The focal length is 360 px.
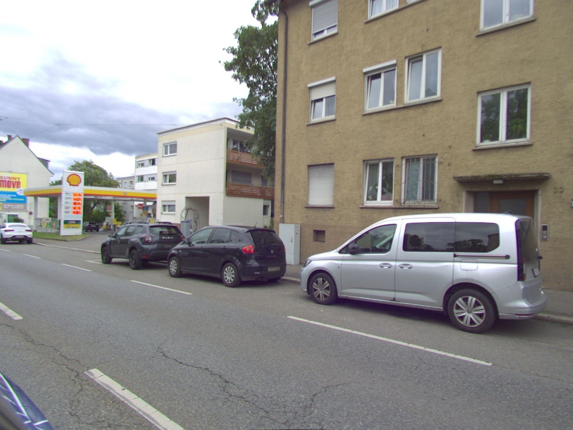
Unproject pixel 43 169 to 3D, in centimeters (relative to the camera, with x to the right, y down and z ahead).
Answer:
(-4565, -831, 6823)

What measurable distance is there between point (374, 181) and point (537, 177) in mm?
4486

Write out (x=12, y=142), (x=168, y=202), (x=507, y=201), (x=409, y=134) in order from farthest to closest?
(x=12, y=142)
(x=168, y=202)
(x=409, y=134)
(x=507, y=201)

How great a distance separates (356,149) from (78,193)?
3136 cm

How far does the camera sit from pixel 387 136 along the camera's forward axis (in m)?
10.6

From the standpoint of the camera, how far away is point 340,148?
463 inches

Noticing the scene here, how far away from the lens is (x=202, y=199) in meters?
33.6

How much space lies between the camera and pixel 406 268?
5861mm

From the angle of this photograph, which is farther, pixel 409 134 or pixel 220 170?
pixel 220 170

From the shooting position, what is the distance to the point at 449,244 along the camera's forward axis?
560 centimetres

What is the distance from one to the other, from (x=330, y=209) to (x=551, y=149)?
620cm

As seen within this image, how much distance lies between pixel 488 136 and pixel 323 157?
5.02 m

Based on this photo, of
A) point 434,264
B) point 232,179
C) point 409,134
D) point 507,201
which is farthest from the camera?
point 232,179

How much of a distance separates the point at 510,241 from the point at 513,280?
0.53m

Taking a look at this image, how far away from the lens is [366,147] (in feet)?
36.5

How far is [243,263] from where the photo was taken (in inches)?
349

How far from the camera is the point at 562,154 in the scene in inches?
305

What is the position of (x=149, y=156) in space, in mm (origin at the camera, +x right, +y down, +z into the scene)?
(-24450, -10160, 64450)

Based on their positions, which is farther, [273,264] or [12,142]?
[12,142]

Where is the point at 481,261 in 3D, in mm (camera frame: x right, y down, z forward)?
(2846, 661, 5145)

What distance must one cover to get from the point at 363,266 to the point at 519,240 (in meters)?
2.46

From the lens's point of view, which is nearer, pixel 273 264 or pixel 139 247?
pixel 273 264

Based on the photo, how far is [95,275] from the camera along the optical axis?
1140cm
